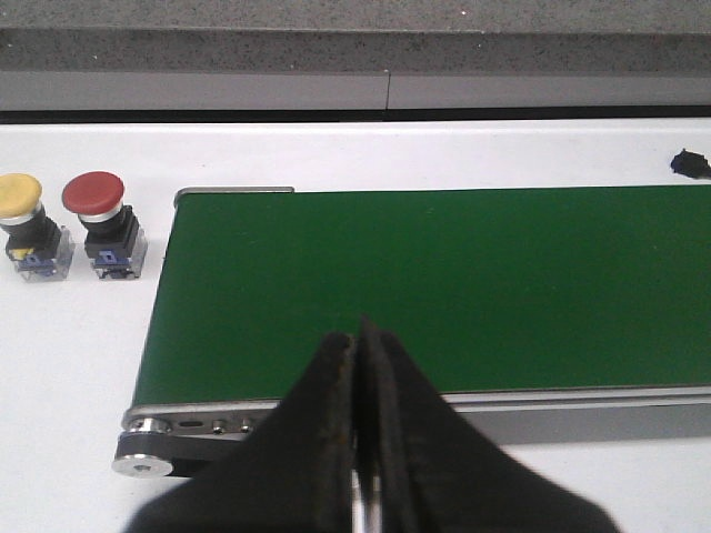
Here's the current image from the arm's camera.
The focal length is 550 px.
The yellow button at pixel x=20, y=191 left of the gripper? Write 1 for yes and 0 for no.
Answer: 1
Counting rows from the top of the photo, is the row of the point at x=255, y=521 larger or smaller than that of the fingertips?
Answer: larger
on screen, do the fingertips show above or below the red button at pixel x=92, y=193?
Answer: below
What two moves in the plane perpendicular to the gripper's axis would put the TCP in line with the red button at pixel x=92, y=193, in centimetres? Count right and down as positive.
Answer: (-17, 2)
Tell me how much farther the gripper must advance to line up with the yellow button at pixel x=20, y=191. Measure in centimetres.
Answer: 25
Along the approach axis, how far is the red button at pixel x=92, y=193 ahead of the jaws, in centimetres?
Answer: 25
